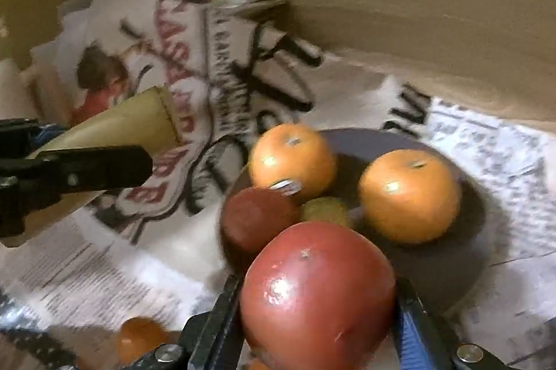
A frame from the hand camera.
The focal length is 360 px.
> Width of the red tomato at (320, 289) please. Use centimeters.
Around 4.4 cm.
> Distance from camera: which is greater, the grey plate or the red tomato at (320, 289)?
The grey plate.
